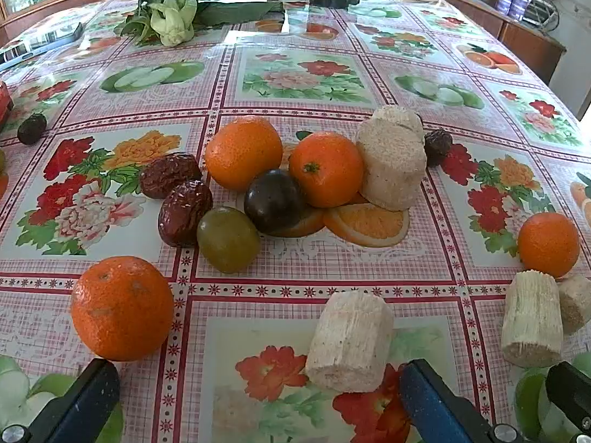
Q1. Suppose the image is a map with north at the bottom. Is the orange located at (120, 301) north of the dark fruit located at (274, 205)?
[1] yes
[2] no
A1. [1] yes

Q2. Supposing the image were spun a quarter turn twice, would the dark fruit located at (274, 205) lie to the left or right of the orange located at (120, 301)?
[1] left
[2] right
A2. [1] left

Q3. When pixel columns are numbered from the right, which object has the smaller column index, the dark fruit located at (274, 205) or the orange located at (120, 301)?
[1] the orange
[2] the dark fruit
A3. [2] the dark fruit

